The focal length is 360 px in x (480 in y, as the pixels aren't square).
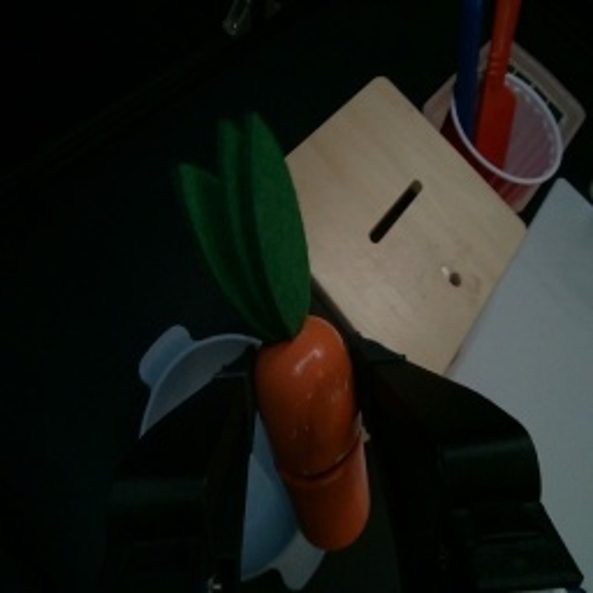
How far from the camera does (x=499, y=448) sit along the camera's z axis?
0.239 feet

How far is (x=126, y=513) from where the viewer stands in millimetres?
69

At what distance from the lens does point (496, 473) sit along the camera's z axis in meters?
0.072

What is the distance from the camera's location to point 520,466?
0.236ft

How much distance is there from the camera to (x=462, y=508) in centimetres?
7.1
